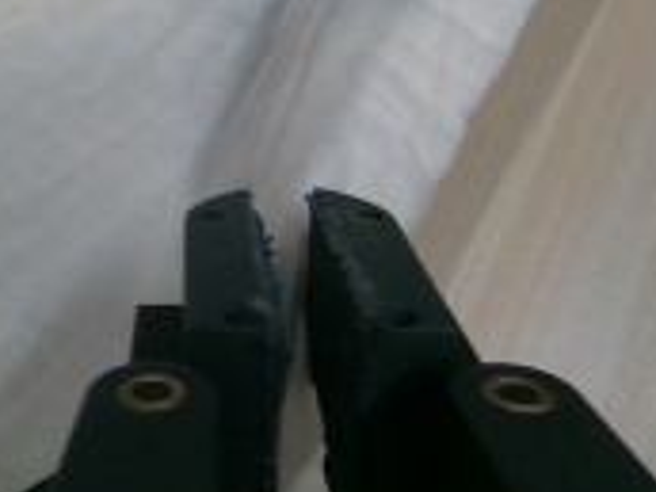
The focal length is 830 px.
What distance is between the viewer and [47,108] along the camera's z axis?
0.15 meters

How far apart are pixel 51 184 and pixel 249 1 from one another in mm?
61

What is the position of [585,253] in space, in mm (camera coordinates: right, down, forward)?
(50, 1, 173)

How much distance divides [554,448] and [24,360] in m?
0.10

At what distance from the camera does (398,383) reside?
0.07 m

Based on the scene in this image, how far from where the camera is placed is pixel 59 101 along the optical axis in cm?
15.5

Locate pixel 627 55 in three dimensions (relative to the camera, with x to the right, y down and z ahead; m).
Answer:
(0.067, -0.044, 0.199)

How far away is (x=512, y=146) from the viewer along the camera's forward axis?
0.18 m

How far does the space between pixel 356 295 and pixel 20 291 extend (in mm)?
81

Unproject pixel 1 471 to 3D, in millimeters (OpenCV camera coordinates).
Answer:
(-52, 36, 127)

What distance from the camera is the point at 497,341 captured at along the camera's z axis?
160mm

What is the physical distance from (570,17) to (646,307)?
0.232ft

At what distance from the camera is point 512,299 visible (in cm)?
16.4

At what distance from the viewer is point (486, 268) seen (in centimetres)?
16.6

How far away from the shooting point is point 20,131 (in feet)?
0.49

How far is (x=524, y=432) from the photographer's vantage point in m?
0.07
